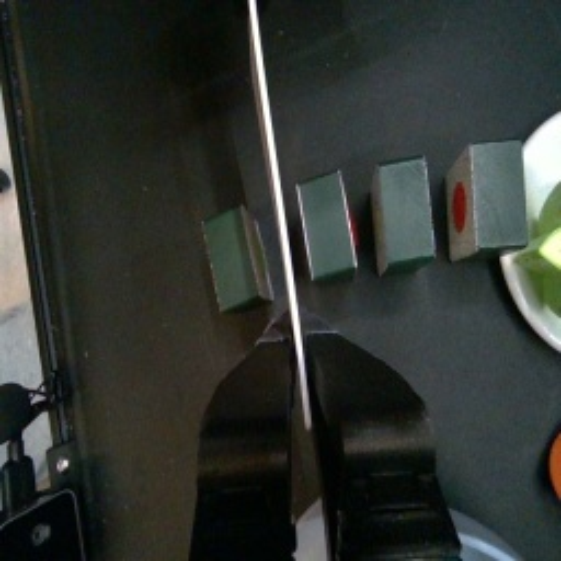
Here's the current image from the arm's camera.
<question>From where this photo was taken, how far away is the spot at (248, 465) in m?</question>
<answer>~0.07 m</answer>
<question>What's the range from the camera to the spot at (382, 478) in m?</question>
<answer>~0.07 m</answer>
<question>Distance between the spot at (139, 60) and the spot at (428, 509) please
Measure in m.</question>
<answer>~0.28 m</answer>
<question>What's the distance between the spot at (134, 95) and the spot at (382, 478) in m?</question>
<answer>~0.26 m</answer>
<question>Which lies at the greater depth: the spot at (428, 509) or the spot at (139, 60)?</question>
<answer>The spot at (139, 60)</answer>
